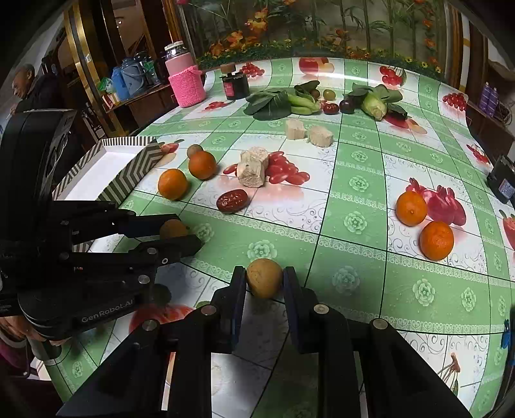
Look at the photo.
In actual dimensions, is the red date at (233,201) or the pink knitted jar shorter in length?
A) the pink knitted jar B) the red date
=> B) the red date
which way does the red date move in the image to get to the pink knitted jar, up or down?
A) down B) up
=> B) up
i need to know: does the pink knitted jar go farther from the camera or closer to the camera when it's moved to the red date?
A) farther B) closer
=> B) closer
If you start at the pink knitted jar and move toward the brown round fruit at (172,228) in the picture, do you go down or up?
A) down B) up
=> A) down
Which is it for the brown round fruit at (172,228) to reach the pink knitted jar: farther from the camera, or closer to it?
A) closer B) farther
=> B) farther
